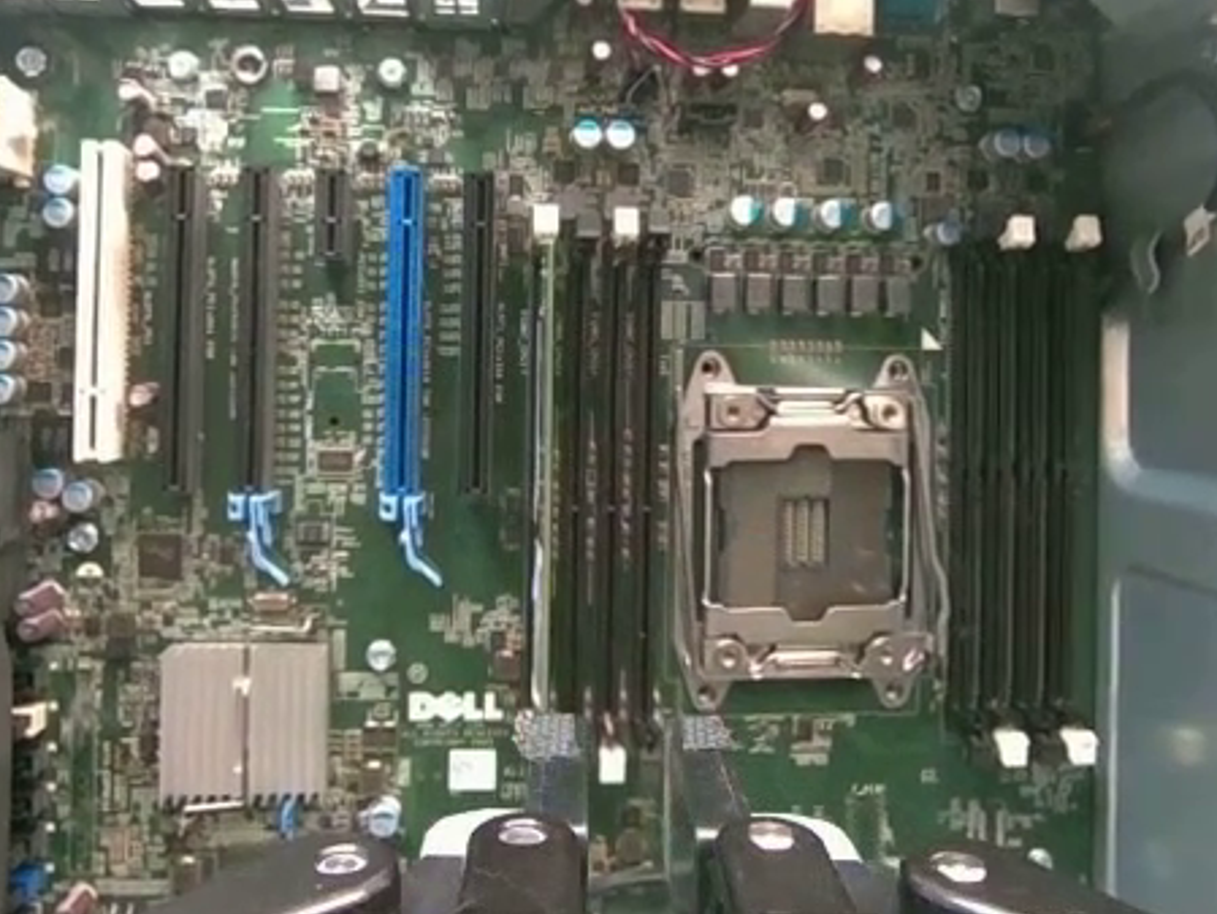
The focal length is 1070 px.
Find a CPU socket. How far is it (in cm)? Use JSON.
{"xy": [800, 589], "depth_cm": 31.1}
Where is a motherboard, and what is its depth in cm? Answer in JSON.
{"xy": [462, 381], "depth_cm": 30.5}
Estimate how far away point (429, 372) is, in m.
0.306
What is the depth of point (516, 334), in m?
0.309
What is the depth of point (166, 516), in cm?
29.9
